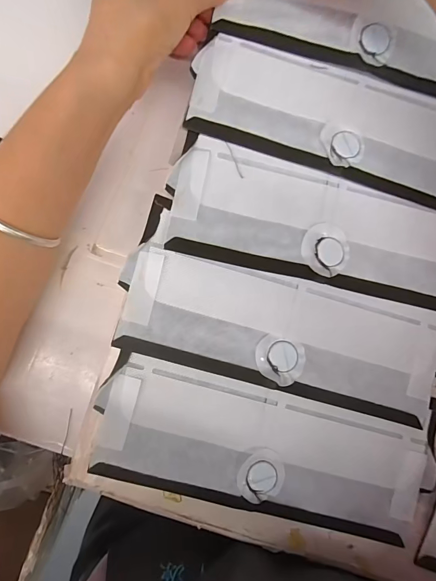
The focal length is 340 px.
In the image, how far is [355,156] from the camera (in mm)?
265

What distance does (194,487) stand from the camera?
8.93 inches

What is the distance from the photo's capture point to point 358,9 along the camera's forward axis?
0.881 feet

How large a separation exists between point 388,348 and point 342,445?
0.259ft

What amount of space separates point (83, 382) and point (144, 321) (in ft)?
0.242

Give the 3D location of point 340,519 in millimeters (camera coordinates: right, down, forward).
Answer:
(86, 165, 244)

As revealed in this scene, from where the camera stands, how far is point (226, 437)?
0.237 meters

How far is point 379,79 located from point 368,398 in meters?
0.233

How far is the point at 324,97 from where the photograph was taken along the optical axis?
0.267 meters

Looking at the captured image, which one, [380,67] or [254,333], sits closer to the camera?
[254,333]

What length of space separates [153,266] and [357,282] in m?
0.147

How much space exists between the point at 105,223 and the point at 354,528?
0.290m

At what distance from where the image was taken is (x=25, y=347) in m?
0.243

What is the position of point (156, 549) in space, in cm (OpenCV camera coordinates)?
(-5.1, 21.1, 26.3)

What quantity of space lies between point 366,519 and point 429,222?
0.728 feet

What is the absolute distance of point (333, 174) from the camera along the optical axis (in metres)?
0.262

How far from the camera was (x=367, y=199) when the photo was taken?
268mm

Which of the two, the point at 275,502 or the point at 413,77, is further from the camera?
the point at 413,77

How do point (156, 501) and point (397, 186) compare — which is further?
point (397, 186)

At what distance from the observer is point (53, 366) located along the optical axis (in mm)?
246

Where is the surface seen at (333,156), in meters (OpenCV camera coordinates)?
(0.081, -0.095, 0.260)
